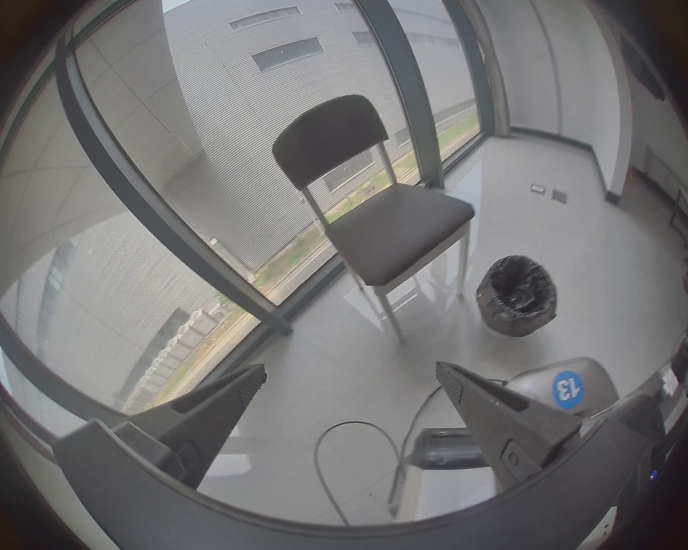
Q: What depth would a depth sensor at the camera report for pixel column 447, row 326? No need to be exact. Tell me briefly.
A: 68 centimeters.
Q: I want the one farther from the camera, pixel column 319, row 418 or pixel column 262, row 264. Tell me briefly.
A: Pixel column 262, row 264 sits farther back.
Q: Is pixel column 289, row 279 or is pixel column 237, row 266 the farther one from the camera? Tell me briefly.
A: I'd go with pixel column 289, row 279.
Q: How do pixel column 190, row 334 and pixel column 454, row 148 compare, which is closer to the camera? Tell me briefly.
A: Going with pixel column 190, row 334.
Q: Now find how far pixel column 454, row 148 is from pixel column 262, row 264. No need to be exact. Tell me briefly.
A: They're about 197 centimeters apart.
